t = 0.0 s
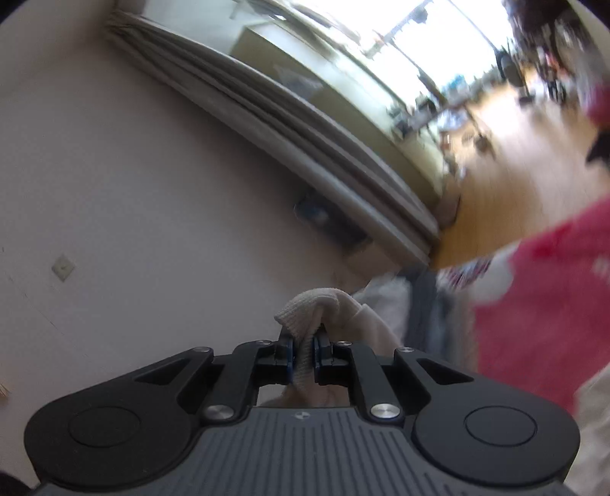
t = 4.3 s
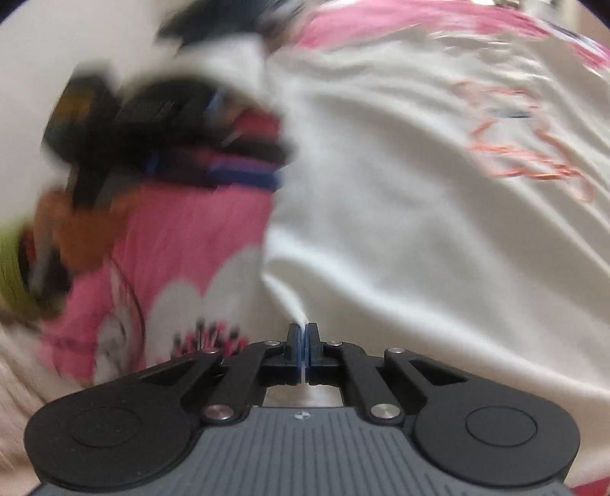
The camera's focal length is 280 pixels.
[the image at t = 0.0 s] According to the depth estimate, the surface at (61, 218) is 35.0 inches from the camera.
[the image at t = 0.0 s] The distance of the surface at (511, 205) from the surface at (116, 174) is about 75.5 inches.
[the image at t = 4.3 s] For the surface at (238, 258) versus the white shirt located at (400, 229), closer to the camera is the white shirt located at (400, 229).
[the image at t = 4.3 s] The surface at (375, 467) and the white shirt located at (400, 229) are 7.5 inches apart.
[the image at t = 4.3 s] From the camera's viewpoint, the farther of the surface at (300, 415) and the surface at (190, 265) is the surface at (190, 265).
